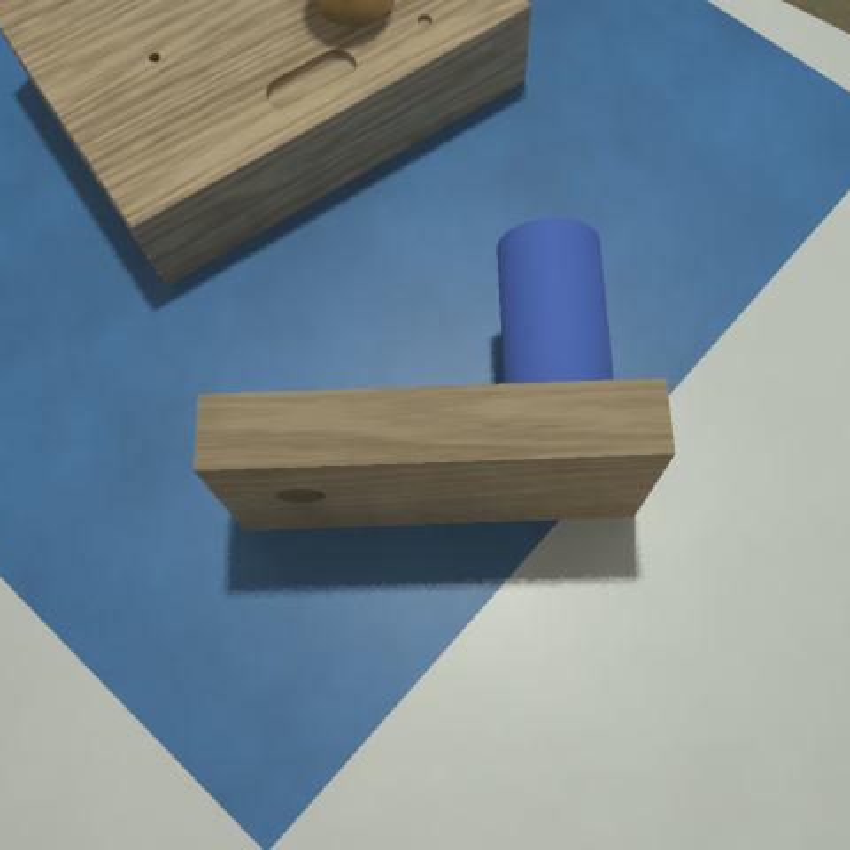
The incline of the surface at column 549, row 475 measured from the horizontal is 90 deg.
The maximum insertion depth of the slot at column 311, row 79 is 0.5 cm.
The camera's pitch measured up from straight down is 20 deg.
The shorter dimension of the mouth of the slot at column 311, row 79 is 1.8 cm.
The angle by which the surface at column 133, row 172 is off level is 0 deg.
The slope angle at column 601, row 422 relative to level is 0 deg.
